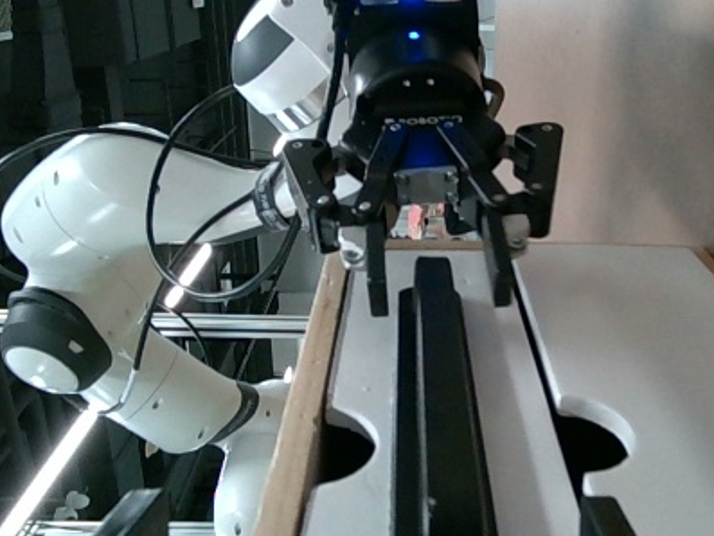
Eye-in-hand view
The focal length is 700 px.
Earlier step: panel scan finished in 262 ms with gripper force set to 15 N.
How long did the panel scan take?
The panel scan took 262 ms.
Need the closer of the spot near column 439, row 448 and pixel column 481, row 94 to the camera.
The spot near column 439, row 448 is closest.
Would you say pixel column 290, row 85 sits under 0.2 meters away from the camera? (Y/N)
N.
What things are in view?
White robot arm, black gripper, cables, white panels, wooden edging, light strips, metal rail
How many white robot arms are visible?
There is one white robot arm.
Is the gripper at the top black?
Yes, the gripper at the top is black.
